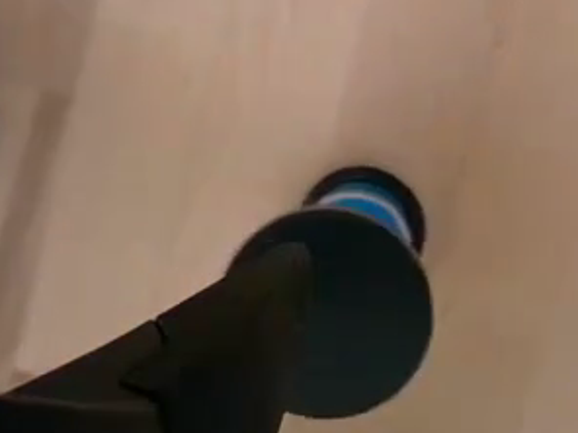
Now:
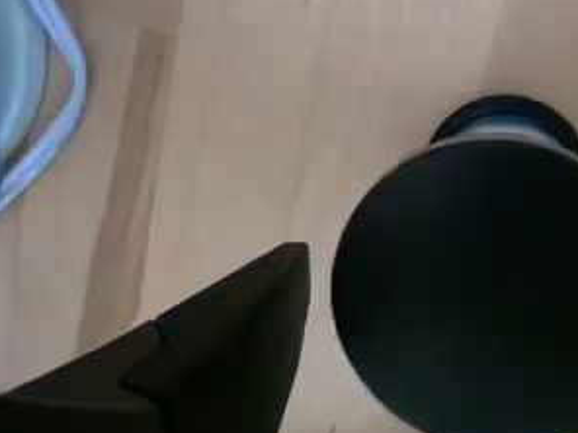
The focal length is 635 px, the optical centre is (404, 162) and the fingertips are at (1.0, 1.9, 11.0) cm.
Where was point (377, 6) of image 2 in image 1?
[249, 88]
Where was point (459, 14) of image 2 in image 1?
[316, 97]
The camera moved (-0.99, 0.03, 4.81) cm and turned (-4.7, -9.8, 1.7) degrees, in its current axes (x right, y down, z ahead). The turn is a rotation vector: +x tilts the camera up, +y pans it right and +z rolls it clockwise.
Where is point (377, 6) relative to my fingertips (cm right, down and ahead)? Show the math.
Match in image 1: (249, 88)
Lens distortion: small
With the camera's turn undone = (249, 88) rotated by (4.7, 9.8, -1.7) degrees = (356, 40)
Shift in y = 40 - 6 = 34 px
Pixels from centre = 40 - 162 = -122 px
Depth = (focal length × move down - pixels from centre × move ahead) / shift = (635 × 0.03 - (-122) × 4.81) / 34 = (19.05 - (-586.82)) / 34 = 605.87 / 34 = 17.8 cm
Right of the camera = (x - centre x) × depth / focal length = (377 - 404) × 17.8 / 635 = -0.8 cm
Down from the camera = (y - centre y) × depth / focal length = (6 - 162) × 17.8 / 635 = -4.4 cm
Offset = (right, down, depth) - fingertips = (-0.8, -4.4, 17.8) - (1.0, 1.9, 11.0) = (-1.8, -6.3, 6.8) cm
Would the fingertips close on that exact spot? no
